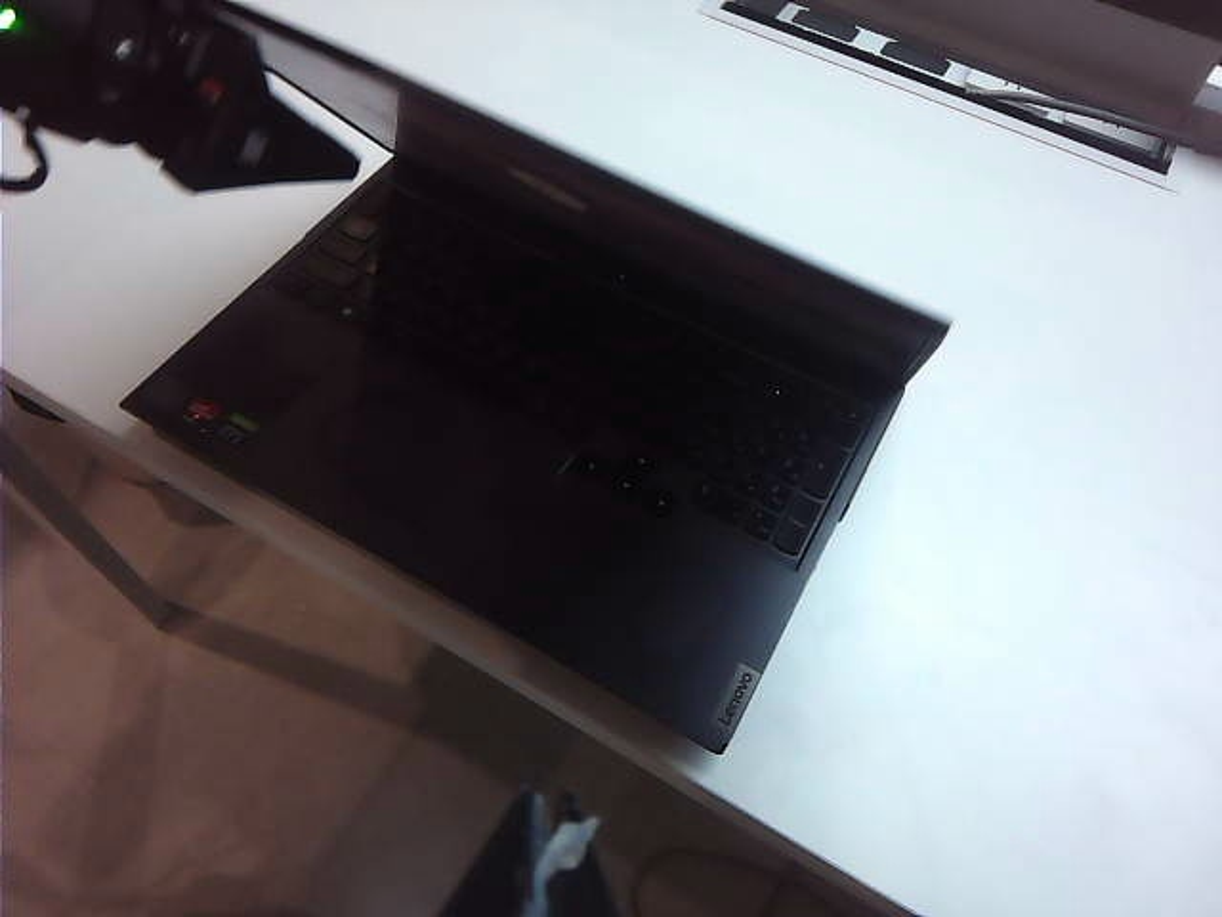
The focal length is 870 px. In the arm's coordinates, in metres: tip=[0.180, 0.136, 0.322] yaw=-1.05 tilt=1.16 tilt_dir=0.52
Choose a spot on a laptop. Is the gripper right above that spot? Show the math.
Laptop: at (587, 409)
Going straight down, the gripper lands: below the picture
Error right in the picture ≈ -0.013 m
Error up in the picture ≈ 0.267 m
Picture right, in the arm's axes = (cos(yaw), sin(yaw)) = (cos(-1.05), sin(-1.05)) = (0.498, -0.867)
Picture up, in the arm's axes = (-sin(yaw), cos(yaw)) = (0.867, 0.498)
Move = error right × picture right + error up × picture up = -0.013 × (0.498, -0.867) + 0.267 × (0.867, 0.498) = (0.225, 0.144) m
New position = tip + move = (0.180, 0.136) + (0.225, 0.144) = (0.405, 0.280) m
Length of the move = √(0.225² + 0.144²) = 0.267 m
Lined up (within 0.02 m)? 0.267 ≥ 0.02, so no
